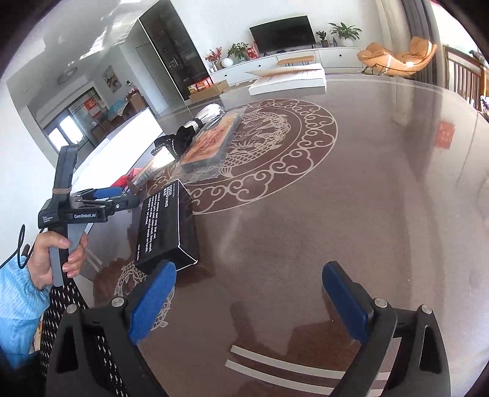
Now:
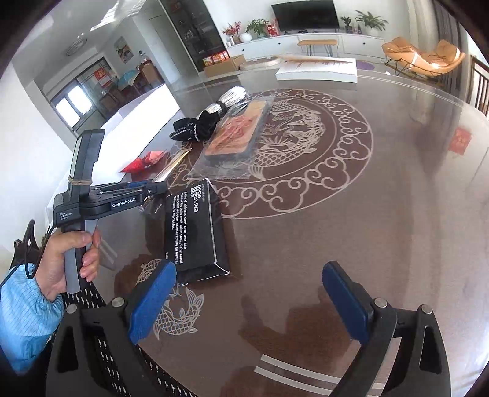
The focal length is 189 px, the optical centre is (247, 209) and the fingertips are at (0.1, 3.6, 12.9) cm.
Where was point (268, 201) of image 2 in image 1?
[235, 194]
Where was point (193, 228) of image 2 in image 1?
[163, 221]
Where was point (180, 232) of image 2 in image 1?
[151, 225]
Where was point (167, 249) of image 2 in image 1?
[139, 242]
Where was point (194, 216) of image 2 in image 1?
[164, 210]
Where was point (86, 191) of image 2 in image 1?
[64, 199]
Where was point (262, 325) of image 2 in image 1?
[241, 317]
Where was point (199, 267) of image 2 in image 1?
[165, 253]
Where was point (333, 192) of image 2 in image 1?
[297, 177]
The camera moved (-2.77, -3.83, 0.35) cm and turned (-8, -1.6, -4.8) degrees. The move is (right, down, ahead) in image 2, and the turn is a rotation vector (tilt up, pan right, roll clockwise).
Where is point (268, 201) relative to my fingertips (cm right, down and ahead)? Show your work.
In image 1: (235, 194)
Lens distortion: small
Corrected for the turn = (235, 194) rotated by (8, 1.6, 4.8) degrees = (243, 166)
Shift in y = 166 − 201 = -35 px
Pixels from centre = 166 − 209 = -43 px
Depth = (focal length × move down − pixels from centre × move ahead) / shift = (189 × (-3.83) − (-43) × 0.35) / (-35) = (-723.87 − (-15.05)) / (-35) = -708.82 / (-35) = 20.3 cm
Right of the camera = (x − centre x) × depth / focal length = (268 − 247) × 20.3 / 189 = 2.3 cm
Down from the camera = (y − centre y) × depth / focal length = (201 − 209) × 20.3 / 189 = -0.9 cm
From the fingertips = (right, down, depth) − fingertips = (2.3, -0.9, 20.3) − (0.1, 3.6, 12.9) = (2.2, -4.5, 7.4) cm
If I closed now, would that point be between the fingertips? no
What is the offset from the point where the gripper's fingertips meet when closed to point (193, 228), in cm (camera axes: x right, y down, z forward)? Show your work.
In image 1: (163, 221)
Lens distortion: small
Corrected for the turn = (163, 221) rotated by (8, 1.6, 4.8) degrees = (169, 188)
Shift in y = 188 − 228 = -40 px
Pixels from centre = 188 − 209 = -21 px
Depth = (focal length × move down − pixels from centre × move ahead) / shift = (189 × (-3.83) − (-21) × 0.35) / (-40) = (-723.87 − (-7.35)) / (-40) = -716.52 / (-40) = 17.9 cm
Right of the camera ≈ -5.3 cm
Down from the camera ≈ 1.9 cm
From the fingertips = (right, down, depth) − fingertips = (-5.3, 1.9, 17.9) − (0.1, 3.6, 12.9) = (-5.4, -1.7, 5.0) cm
If I closed now, would that point be between the fingertips? no
